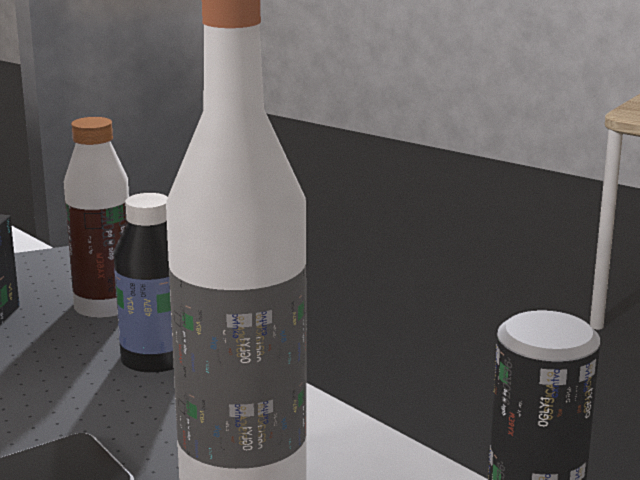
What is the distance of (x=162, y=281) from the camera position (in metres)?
0.842

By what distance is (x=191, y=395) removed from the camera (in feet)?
2.206

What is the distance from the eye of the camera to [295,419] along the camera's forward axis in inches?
27.05

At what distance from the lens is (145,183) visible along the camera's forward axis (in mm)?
2783

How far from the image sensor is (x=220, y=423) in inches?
26.35

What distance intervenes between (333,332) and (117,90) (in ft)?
2.352

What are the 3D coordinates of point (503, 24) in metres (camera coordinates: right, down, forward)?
(0.521, -0.612, 3.436)

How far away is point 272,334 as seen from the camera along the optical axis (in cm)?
65.4

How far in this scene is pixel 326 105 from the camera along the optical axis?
3.880m

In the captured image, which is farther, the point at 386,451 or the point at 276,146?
the point at 386,451

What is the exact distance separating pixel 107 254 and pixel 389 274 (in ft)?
6.225

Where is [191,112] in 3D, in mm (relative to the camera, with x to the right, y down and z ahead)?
(-299, -297, 2817)

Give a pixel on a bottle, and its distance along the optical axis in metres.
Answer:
(94, 215), 0.918 metres

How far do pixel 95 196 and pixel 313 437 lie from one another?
26.3 centimetres

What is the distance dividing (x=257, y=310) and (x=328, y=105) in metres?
3.265

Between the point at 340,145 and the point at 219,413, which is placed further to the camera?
the point at 340,145

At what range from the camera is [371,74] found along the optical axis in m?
3.744

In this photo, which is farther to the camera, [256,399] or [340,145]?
[340,145]
